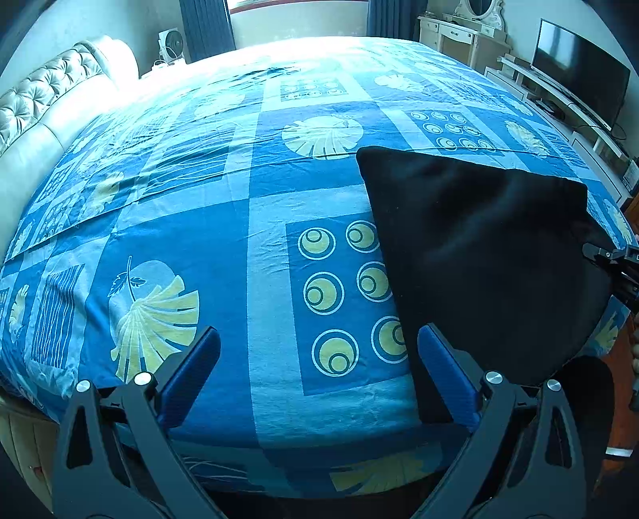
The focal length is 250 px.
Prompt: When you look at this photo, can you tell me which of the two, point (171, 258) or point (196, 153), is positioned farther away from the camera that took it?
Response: That's point (196, 153).

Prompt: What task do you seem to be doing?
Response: Handling a black cloth on the bed

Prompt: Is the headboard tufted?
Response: Yes, it is.

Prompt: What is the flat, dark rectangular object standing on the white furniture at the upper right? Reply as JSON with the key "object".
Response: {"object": "television"}

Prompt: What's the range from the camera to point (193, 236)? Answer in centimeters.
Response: Around 24.1 centimetres.

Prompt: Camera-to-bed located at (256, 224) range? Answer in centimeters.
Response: The bed located at (256, 224) sits about 24.4 centimetres away.

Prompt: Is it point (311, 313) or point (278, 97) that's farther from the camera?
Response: Point (278, 97) sits farther back.

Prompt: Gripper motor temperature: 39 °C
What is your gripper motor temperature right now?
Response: 39 °C

